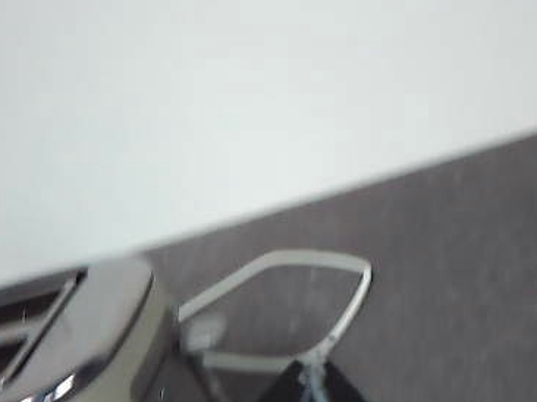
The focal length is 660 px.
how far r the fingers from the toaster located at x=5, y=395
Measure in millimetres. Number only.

245

